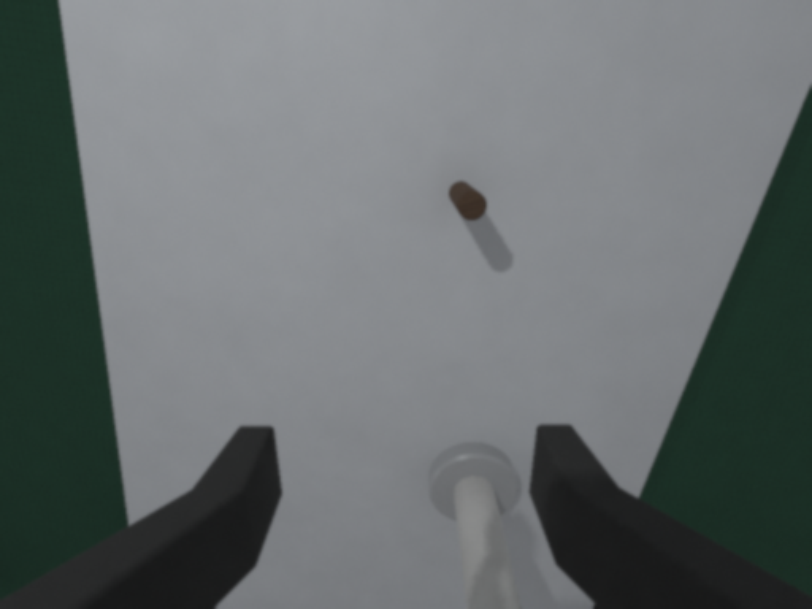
Compared with the jaws, the cylinder is off to the right.
The gap from the gripper tips to the spot at pixel (379, 316) is around 28.5 cm.
In the tool frame, the up-or-down offset from the tool line to the cylinder is 4.0 cm up.
Aligning the TCP with the spot at pixel (124, 270) requires a shift to the left.
To line up with the spot at pixel (219, 192), the gripper must shift left.
The along-axis distance from the fingertips to the cylinder works out to 19.5 cm.
